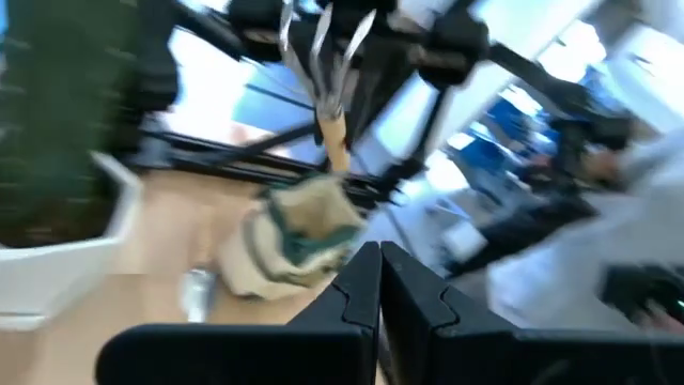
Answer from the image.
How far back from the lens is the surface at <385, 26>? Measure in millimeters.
252
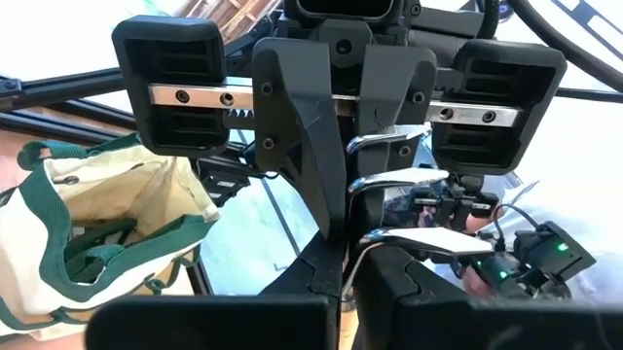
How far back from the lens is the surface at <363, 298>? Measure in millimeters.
81
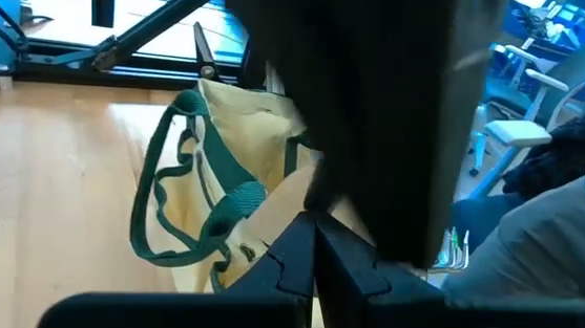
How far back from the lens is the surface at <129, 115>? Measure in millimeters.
407
